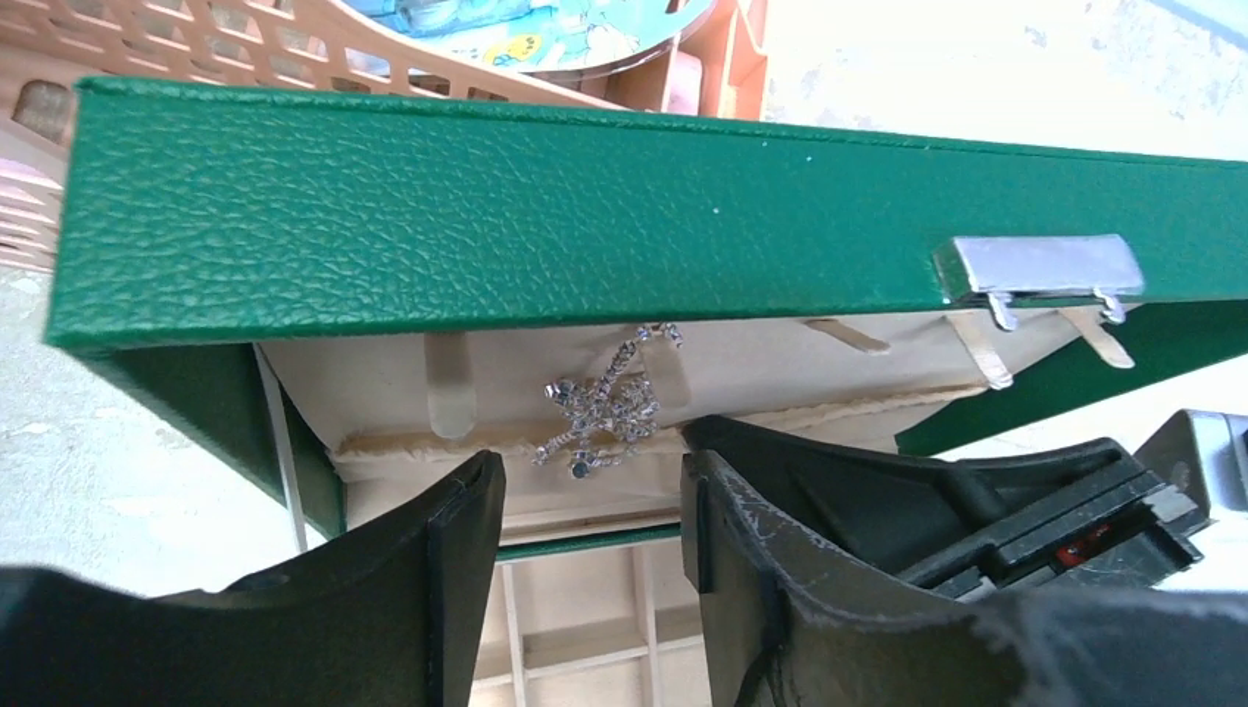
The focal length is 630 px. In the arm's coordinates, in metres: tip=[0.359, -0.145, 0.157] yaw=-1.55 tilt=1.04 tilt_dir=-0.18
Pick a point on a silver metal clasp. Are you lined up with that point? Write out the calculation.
Silver metal clasp: at (998, 268)
Spot straight below the gripper: (556, 467)
Gap right in the picture ~ 0.030 m
Gap up in the picture ~ 0.024 m
Picture right, in the arm's axes = (cos(yaw), sin(yaw)) = (cos(-1.55), sin(-1.55)) = (0.021, -1.000)
Picture up, in the arm's axes = (-sin(yaw), cos(yaw)) = (1.000, 0.021)
Move = gap right * picture right + gap up * picture up = 0.030 * (0.021, -1.000) + 0.024 * (1.000, 0.021) = (0.025, -0.029) m
New position = tip + move = (0.359, -0.145) + (0.025, -0.029) = (0.384, -0.174) m
Distance to move = sqrt(0.025**2 + (-0.029)**2) = 0.038 m
Lined up (within 0.02 m)? 0.038 >= 0.02, so no
